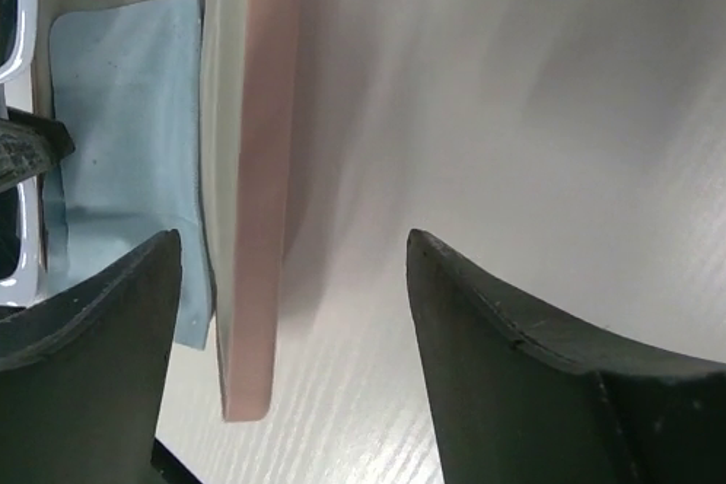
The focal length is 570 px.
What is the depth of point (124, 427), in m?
0.102
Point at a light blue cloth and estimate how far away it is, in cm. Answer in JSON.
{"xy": [123, 63], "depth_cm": 21.6}
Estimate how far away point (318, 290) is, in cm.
21.9
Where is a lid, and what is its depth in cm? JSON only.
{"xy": [250, 70], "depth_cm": 15.4}
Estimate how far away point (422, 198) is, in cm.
18.9
